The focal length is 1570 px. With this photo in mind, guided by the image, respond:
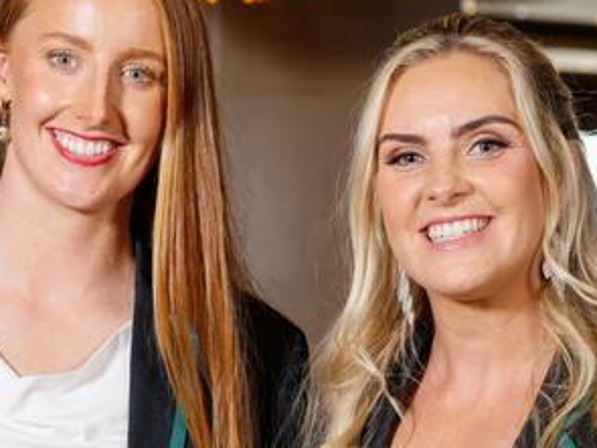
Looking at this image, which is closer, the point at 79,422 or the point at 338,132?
the point at 79,422

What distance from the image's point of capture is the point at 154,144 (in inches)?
89.8

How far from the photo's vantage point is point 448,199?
7.18ft

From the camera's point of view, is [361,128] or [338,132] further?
[338,132]

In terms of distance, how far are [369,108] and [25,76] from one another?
1.69 feet

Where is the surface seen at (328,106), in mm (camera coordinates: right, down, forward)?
(130, -506, 6761)

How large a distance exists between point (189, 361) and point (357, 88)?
468 cm

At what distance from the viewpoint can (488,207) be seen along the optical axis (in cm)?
219

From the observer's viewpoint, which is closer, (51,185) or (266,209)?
(51,185)

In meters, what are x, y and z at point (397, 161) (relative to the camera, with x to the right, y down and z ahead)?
(0.15, -0.09, 2.31)

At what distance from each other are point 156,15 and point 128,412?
22.2 inches

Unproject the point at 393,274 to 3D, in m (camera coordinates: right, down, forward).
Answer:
(0.15, 0.08, 2.48)

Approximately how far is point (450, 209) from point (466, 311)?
18 centimetres

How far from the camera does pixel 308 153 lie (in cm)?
676

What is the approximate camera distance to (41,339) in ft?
7.29

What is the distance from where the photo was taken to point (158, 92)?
7.37 feet

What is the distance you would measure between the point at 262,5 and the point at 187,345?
4679 mm

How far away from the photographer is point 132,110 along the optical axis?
223cm

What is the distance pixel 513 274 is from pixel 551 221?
3.6 inches

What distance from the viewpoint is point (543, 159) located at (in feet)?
7.18

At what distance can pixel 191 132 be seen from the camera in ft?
7.61
